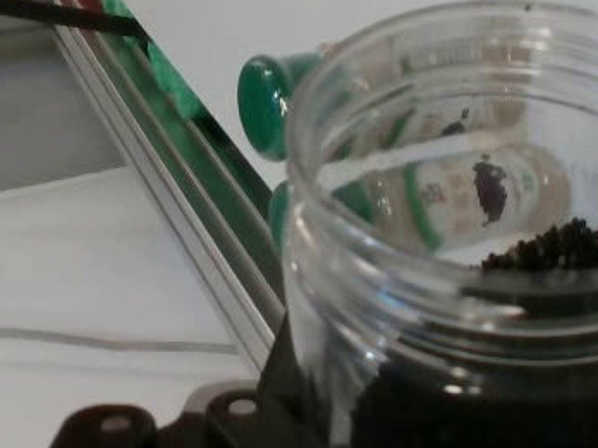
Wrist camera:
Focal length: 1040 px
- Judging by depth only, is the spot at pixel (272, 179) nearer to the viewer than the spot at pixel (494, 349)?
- nope
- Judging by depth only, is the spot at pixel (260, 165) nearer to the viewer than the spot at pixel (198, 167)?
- yep
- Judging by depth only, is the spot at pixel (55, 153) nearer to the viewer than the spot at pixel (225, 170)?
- nope
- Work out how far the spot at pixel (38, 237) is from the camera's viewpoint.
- Estimated at 91.5 cm.
